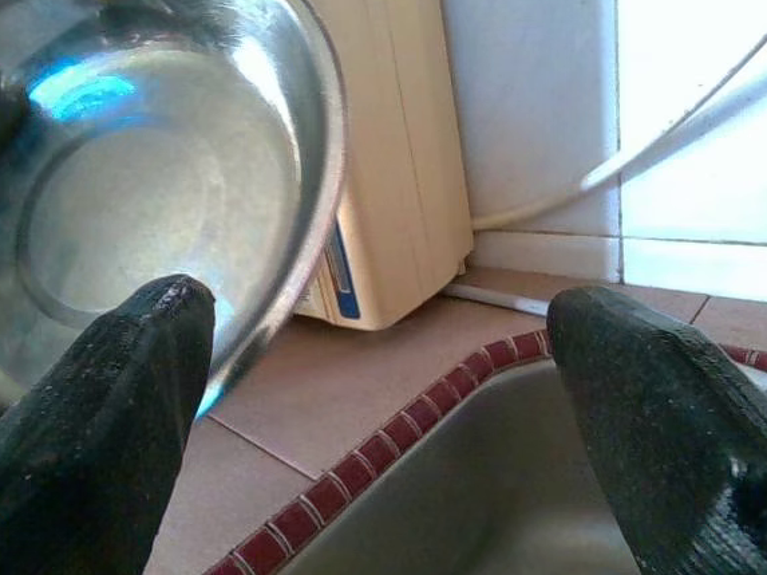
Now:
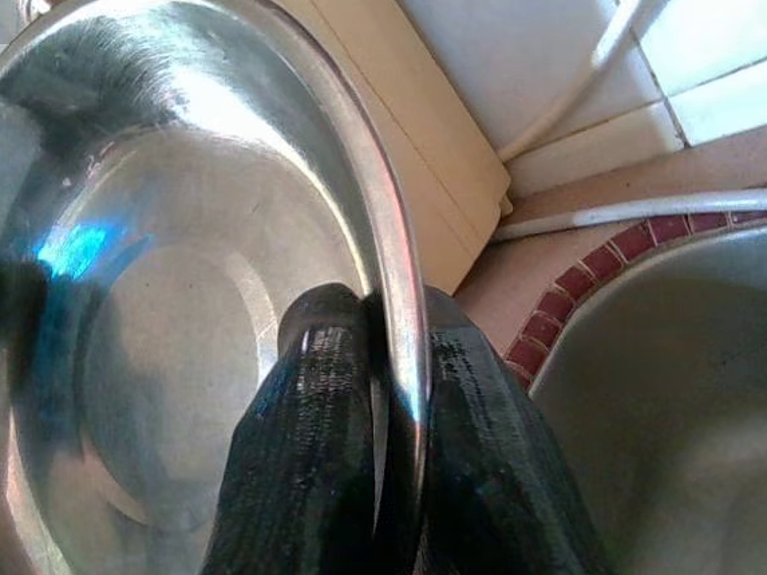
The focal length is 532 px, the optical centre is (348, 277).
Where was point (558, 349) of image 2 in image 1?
[469, 401]
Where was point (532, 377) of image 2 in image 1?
[440, 416]
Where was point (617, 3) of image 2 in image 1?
[618, 148]
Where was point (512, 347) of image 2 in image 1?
[432, 386]
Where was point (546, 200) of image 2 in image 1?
[496, 277]
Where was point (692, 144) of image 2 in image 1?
[626, 282]
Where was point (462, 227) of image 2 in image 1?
[425, 269]
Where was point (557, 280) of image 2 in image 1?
[486, 346]
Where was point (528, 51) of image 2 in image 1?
[534, 150]
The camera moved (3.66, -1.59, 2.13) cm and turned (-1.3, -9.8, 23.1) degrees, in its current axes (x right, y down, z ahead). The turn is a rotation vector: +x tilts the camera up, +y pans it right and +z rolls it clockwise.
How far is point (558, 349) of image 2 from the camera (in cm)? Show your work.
Same point in image 1: (469, 401)
Lens distortion: small
Corrected for the turn = (469, 401) rotated by (1.3, 9.8, -23.1) degrees = (606, 317)
Shift in x = 606 − 558 = 48 px
Pixels from centre = 606 − 348 = 258 px
Depth = (focal length × move right − pixels from centre × move ahead) / shift = (532 × 3.66 − 258 × 2.13) / 48 = (1947.12 − 549.54) / 48 = 1397.58 / 48 = 29.1 cm
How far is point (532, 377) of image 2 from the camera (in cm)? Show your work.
Same point in image 1: (440, 416)
Lens distortion: small
Corrected for the turn = (440, 416) rotated by (1.3, 9.8, -23.1) degrees = (583, 342)
Shift in x = 583 − 532 = 51 px
Pixels from centre = 583 − 348 = 235 px
Depth = (focal length × move right − pixels from centre × move ahead) / shift = (532 × 3.66 − 235 × 2.13) / 51 = (1947.12 − 500.55) / 51 = 1446.57 / 51 = 28.4 cm
